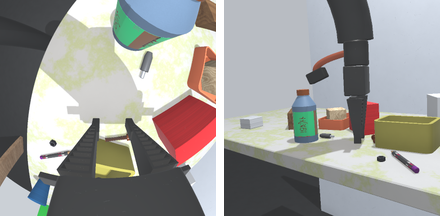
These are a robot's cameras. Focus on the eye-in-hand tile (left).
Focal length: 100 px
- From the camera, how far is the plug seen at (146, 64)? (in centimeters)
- The plug seen at (146, 64) sits about 11.8 centimeters away.
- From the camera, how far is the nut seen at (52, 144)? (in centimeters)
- The nut seen at (52, 144) sits about 17.7 centimeters away.
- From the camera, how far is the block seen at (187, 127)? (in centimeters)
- The block seen at (187, 127) sits about 10.2 centimeters away.
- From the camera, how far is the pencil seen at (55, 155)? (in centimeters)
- The pencil seen at (55, 155) sits about 18.3 centimeters away.
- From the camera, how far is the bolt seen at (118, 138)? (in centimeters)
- The bolt seen at (118, 138) sits about 16.5 centimeters away.
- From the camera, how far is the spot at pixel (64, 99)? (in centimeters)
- The spot at pixel (64, 99) sits about 14.6 centimeters away.
